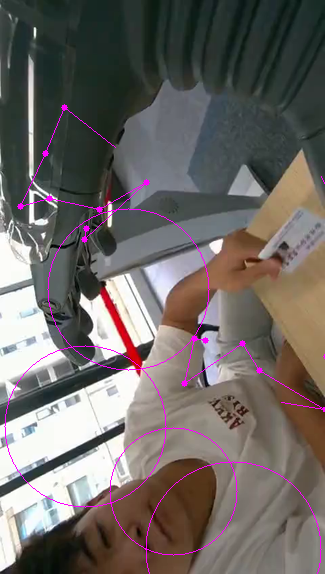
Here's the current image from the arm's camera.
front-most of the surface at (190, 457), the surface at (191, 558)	The surface at (191, 558)
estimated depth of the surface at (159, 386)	69.9 cm
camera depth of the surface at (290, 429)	57.5 cm
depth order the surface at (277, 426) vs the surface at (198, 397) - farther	The surface at (198, 397)
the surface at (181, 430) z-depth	64.6 cm
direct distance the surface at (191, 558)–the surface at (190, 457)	17.1 cm
